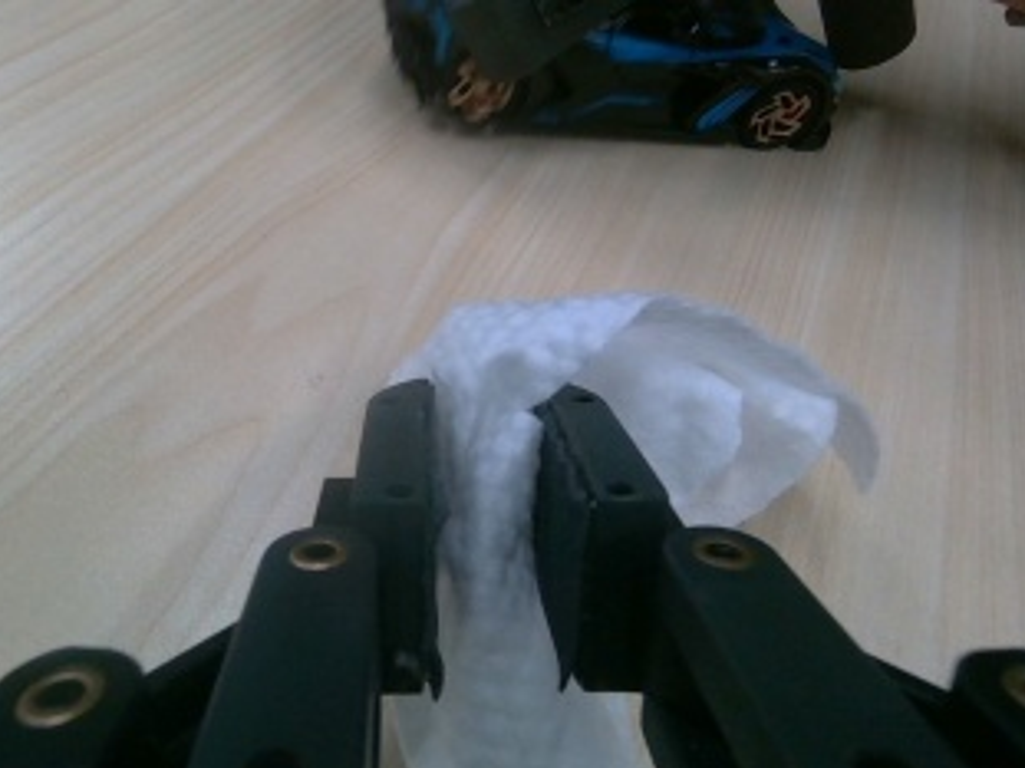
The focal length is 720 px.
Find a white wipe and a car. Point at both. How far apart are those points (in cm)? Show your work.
White wipe: at (730, 407), depth ≈ 10.7 cm
Car: at (700, 70), depth ≈ 19.4 cm
Difference in the image plane ≈ 9.6 cm
Depth difference = 19.4 - 10.7 = 8.7 cm
Total distance = √(difference in the image plane² + depth difference²) = √(9.6² + 8.7²) = 13.0 cm
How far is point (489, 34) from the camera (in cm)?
16.3
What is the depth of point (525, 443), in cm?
9.3
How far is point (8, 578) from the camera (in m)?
0.119
